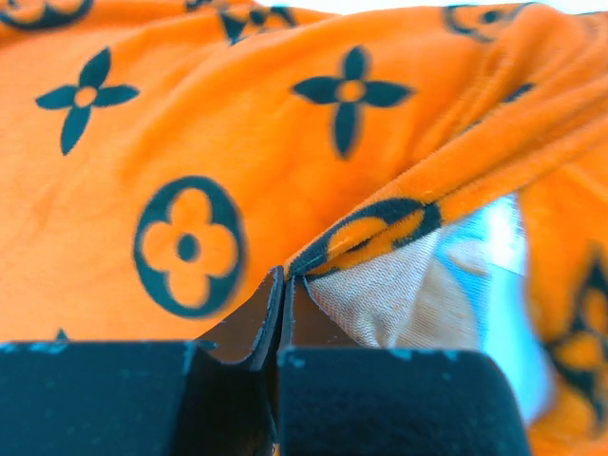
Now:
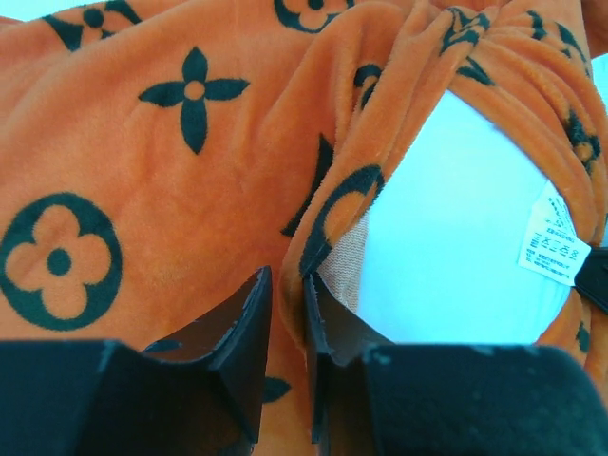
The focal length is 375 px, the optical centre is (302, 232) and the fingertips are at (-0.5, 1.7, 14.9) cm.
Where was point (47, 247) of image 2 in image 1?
[180, 230]
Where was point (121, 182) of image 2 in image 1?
[259, 175]
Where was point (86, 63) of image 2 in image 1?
[246, 50]
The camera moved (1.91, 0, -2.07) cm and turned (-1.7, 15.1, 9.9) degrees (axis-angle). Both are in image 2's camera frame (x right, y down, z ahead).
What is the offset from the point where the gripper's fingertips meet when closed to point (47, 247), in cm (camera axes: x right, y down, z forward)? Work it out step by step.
Same point in image 1: (180, 230)
Lens distortion: small, but the shift is too small to rely on once the turn is undone
Depth ~ 16.3 cm
Right of the camera = (x - centre x) * depth / focal length = (47 - 302) * 16.3 / 375 = -11.1 cm
Down from the camera = (y - centre y) * depth / focal length = (247 - 232) * 16.3 / 375 = 0.7 cm
From the fingertips = (right, down, depth) - fingertips = (-11.1, 0.7, 16.3) - (-0.5, 1.7, 14.9) = (-10.6, -1.0, 1.4) cm
Between the fingers? no
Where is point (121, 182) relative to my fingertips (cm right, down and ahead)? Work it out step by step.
Same point in image 1: (259, 175)
Lens distortion: small, but the shift is too small to rely on once the turn is undone
Depth ~ 16.9 cm
Right of the camera = (x - centre x) * depth / focal length = (121 - 302) * 16.9 / 375 = -8.2 cm
Down from the camera = (y - centre y) * depth / focal length = (182 - 232) * 16.9 / 375 = -2.3 cm
From the fingertips = (right, down, depth) - fingertips = (-8.2, -2.3, 16.9) - (-0.5, 1.7, 14.9) = (-7.7, -4.0, 2.0) cm
Between the fingers? no
